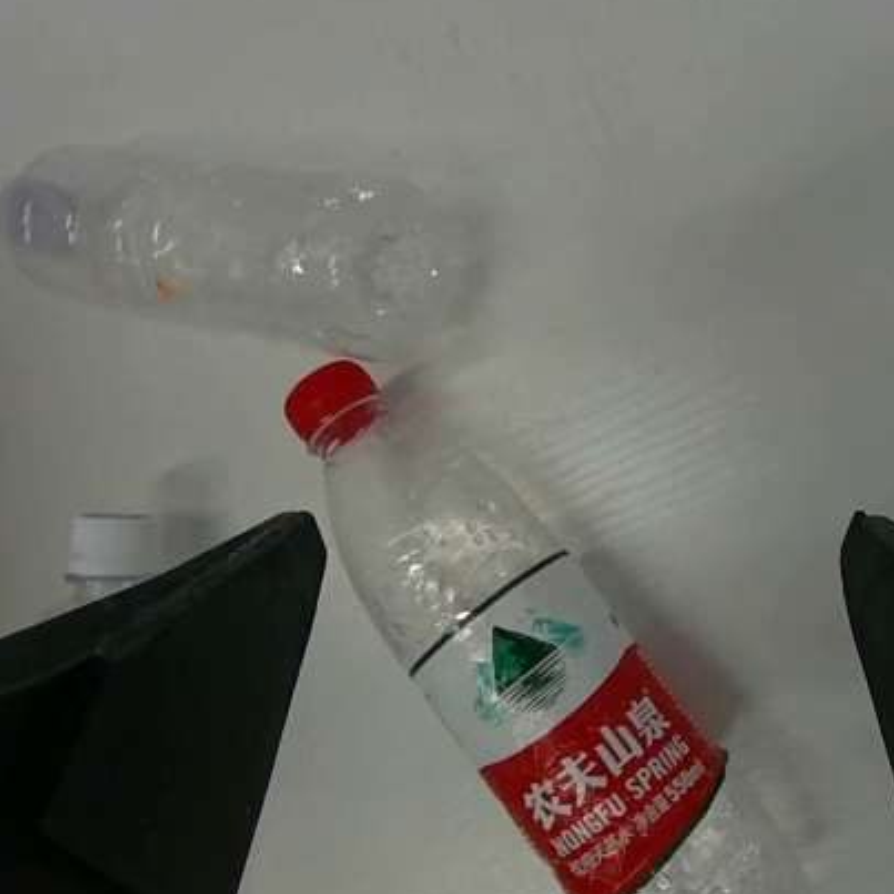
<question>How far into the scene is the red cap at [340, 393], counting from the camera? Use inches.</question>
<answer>11.7 inches</answer>
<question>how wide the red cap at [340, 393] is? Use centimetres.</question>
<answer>3.1 centimetres</answer>
